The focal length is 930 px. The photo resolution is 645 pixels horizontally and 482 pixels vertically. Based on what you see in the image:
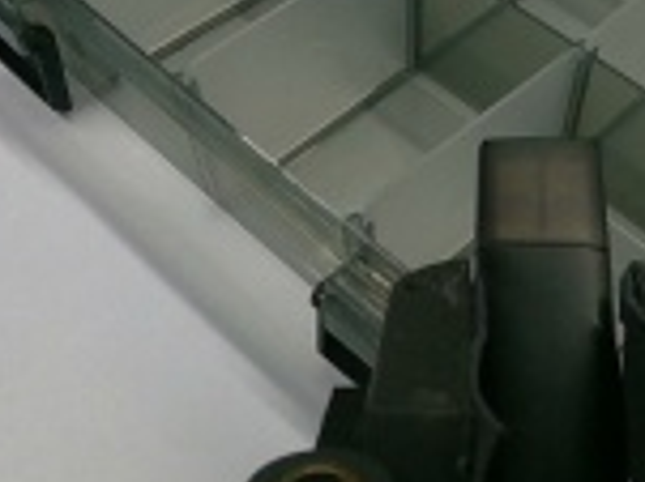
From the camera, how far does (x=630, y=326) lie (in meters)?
0.08

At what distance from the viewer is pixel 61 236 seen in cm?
21.9

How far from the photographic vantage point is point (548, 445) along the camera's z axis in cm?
8.2

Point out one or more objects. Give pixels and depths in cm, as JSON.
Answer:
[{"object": "dark rectangular block", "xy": [548, 394], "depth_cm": 8.4}, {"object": "grey compartment box", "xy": [425, 31], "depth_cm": 22.5}]

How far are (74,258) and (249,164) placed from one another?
5.6 centimetres

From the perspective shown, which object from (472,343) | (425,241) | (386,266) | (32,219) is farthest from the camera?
(32,219)

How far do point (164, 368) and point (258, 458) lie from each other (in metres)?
0.03

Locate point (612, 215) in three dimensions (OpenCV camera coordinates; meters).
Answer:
(0.068, -0.006, 0.211)

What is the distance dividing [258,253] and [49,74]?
0.06 meters

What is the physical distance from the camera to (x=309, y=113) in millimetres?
220

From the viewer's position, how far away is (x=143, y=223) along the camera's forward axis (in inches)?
8.63

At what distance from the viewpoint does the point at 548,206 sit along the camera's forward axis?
9.2 centimetres

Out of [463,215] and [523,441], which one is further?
[463,215]

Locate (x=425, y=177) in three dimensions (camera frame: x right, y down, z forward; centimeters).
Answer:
(1.9, -1.2, 17.1)

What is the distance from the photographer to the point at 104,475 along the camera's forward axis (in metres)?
0.18

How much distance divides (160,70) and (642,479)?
135 millimetres

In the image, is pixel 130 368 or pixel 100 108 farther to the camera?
pixel 100 108

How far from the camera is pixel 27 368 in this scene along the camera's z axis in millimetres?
200
